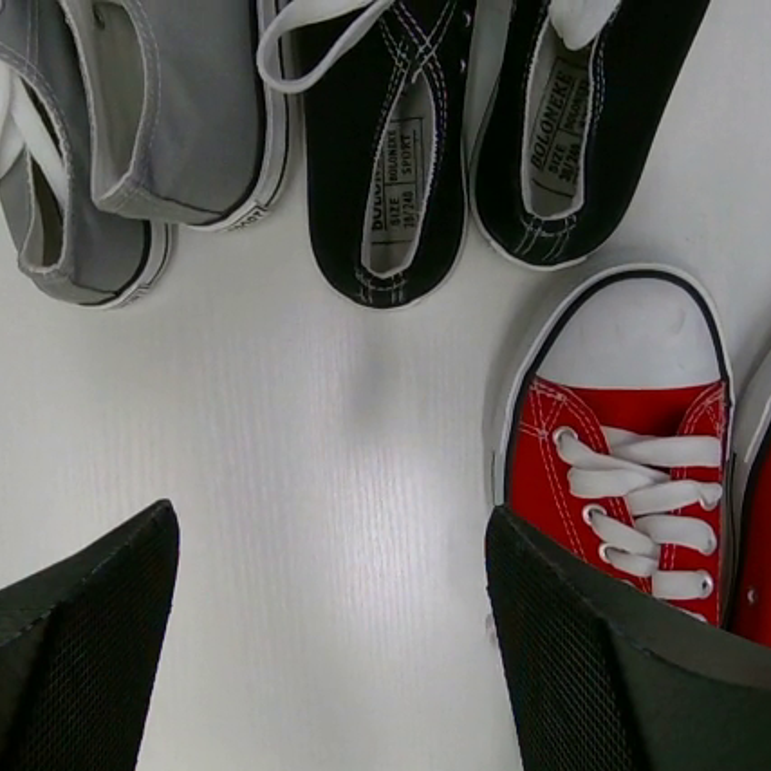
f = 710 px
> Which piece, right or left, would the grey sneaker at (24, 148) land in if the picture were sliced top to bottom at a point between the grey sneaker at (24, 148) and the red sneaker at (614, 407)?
Left.
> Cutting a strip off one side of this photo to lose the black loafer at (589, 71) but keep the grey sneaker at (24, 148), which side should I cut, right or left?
Right.
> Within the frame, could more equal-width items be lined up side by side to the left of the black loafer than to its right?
Yes.
